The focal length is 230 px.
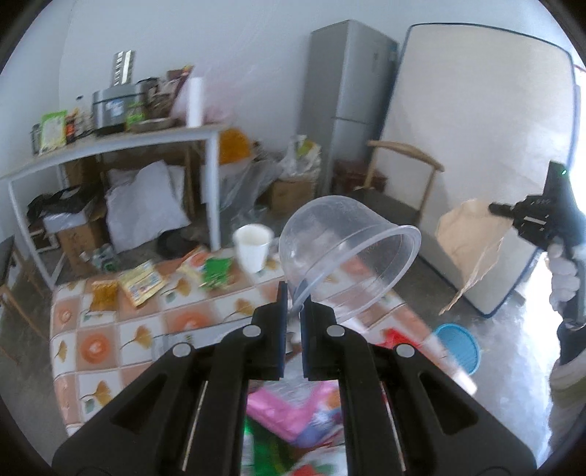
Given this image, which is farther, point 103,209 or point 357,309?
point 103,209

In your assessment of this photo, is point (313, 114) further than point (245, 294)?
Yes

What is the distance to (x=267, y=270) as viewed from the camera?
490 millimetres

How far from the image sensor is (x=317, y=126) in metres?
1.82

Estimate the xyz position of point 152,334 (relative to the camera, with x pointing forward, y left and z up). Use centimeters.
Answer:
(29.9, 24.4, -17.4)

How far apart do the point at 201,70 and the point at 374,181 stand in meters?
1.72

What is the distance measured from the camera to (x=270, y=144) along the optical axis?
2103 mm

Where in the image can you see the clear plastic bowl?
(344, 252)

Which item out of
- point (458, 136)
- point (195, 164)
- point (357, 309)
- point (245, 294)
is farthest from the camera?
point (195, 164)

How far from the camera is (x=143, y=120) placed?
2.138 ft

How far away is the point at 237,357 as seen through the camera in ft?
0.20

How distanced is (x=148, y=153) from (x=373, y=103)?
1883 millimetres

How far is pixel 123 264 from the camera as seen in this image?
102.1cm

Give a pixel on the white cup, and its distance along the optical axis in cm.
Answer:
(252, 247), 42.5 cm

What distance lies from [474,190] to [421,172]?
17.05 inches

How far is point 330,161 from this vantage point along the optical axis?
175.2 centimetres

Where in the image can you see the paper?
(472, 238)

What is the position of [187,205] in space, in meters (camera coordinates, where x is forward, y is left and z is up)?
(1.436, 0.751, 0.189)

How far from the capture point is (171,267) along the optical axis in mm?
441

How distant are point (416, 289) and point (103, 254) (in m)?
1.75

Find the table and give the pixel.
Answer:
(146, 329)
